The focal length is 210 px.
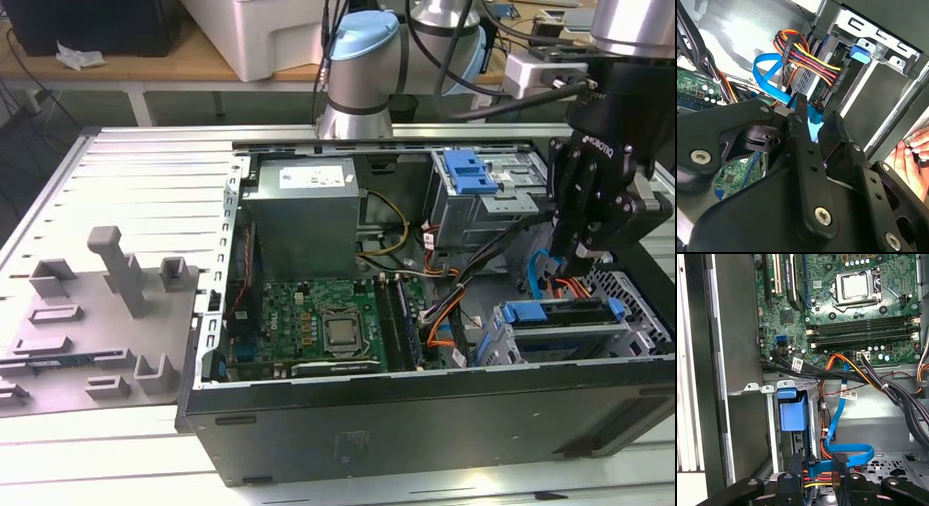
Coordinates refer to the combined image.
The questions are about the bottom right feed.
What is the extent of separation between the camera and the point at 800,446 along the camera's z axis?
7.90 inches

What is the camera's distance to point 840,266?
0.319m

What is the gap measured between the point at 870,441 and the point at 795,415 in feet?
0.645

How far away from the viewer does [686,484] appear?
1.308 feet

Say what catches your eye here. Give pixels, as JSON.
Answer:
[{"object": "flat blue ribbon cable", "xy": [858, 459]}]

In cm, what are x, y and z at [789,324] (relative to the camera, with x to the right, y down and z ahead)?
(-2.1, -8.9, 33.6)

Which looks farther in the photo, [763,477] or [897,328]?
[897,328]

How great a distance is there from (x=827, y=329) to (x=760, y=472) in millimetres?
230

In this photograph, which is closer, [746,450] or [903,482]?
[903,482]

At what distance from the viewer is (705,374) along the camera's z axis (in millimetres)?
191

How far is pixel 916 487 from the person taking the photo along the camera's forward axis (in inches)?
4.26

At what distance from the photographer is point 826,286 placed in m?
0.324

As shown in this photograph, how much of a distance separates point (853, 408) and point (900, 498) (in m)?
0.239

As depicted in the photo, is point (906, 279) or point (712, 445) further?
point (906, 279)

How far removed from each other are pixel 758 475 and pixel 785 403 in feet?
0.465

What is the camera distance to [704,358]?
191 millimetres

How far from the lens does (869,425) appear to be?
338 millimetres

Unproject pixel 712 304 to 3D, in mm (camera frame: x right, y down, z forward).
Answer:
(-84, -71, 194)
